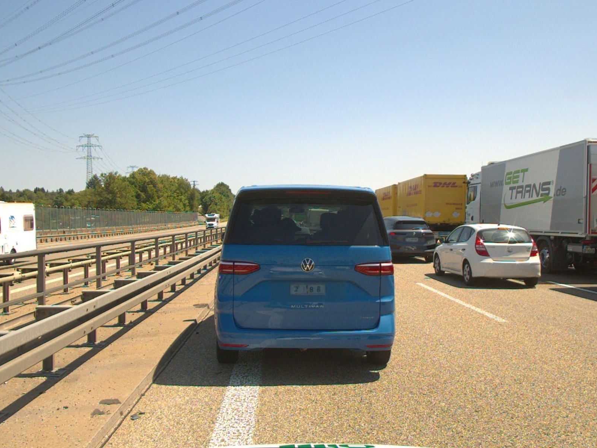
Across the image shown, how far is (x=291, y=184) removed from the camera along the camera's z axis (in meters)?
6.50

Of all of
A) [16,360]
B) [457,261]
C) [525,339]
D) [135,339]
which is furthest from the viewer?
[457,261]

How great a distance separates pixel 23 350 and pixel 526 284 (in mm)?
13393

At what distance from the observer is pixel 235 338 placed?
229 inches

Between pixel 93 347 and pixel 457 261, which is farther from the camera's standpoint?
pixel 457 261

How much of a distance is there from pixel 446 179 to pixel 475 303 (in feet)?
78.7

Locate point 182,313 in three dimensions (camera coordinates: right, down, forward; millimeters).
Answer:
(-1822, 1342, 9464)

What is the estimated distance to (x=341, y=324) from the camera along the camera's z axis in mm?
5826

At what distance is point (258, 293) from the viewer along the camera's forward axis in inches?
229

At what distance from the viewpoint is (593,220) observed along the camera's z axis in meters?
15.8

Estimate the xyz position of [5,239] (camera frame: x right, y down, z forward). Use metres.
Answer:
(-11.79, 0.57, 24.18)

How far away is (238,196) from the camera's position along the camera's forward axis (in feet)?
19.6

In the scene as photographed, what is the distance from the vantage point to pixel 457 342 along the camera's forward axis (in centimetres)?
772

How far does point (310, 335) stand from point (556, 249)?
1448 centimetres

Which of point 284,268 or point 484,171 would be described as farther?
point 484,171

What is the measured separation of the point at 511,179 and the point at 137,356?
17631 mm

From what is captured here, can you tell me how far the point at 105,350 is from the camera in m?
6.68

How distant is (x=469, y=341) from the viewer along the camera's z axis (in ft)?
25.7

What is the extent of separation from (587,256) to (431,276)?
4.88 meters

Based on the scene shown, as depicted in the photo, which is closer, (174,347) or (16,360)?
(16,360)

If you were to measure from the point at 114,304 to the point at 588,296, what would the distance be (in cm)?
1028

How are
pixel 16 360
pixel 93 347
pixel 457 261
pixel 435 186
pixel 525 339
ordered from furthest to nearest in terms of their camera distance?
pixel 435 186
pixel 457 261
pixel 525 339
pixel 93 347
pixel 16 360

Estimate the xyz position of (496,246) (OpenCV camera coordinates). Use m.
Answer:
(4.76, 0.52, 14.55)
